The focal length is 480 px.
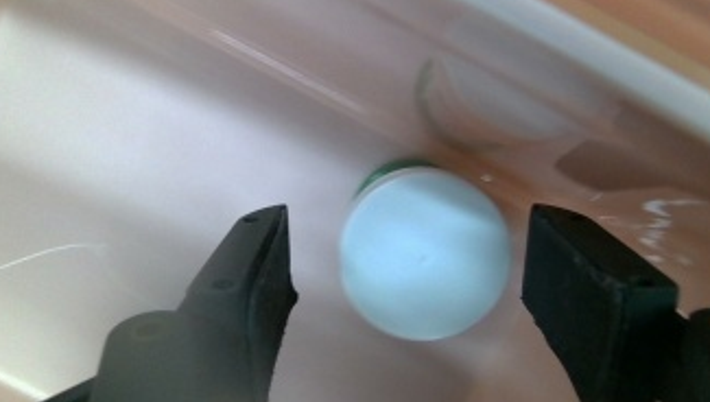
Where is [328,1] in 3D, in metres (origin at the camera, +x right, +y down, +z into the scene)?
(-0.008, -0.066, 0.157)

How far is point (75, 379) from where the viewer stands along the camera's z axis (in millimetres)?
173

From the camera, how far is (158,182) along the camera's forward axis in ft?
0.545

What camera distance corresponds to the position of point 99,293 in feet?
0.558

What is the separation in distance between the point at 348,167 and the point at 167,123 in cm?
6.4

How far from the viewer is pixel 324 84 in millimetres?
160

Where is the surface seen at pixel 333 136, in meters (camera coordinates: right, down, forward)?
(-0.007, -0.022, 0.162)

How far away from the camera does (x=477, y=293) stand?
0.350 ft

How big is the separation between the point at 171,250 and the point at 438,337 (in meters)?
0.104

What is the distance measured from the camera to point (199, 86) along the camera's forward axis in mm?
162

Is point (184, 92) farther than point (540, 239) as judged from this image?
Yes

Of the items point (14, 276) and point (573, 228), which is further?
point (14, 276)

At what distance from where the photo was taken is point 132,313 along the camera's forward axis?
171 mm

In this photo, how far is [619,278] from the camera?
2.76 inches

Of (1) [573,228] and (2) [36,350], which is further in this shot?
(2) [36,350]

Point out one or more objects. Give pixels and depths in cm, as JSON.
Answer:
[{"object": "small white-capped bottle", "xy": [424, 252], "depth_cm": 10.6}]

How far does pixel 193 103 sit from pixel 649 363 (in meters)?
0.148

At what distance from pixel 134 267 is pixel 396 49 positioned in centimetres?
11.8
